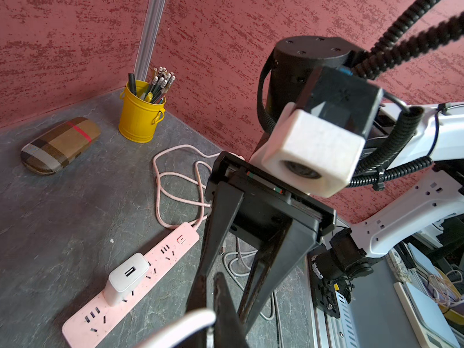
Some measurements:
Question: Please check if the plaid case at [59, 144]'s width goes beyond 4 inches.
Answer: Nope.

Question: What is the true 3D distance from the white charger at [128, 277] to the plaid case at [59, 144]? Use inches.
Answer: distance from the white charger at [128, 277] to the plaid case at [59, 144] is roughly 11 inches

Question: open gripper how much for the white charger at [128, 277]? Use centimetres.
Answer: Width-wise, the white charger at [128, 277] comes in at 3 centimetres.

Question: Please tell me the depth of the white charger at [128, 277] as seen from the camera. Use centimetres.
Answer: The estimated depth of the white charger at [128, 277] from the camera is 24 centimetres.

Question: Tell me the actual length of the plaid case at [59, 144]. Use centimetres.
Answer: End to end, the plaid case at [59, 144] spans about 15 centimetres.

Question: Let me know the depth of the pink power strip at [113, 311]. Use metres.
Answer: The pink power strip at [113, 311] has a depth from the camera of 0.26 metres.

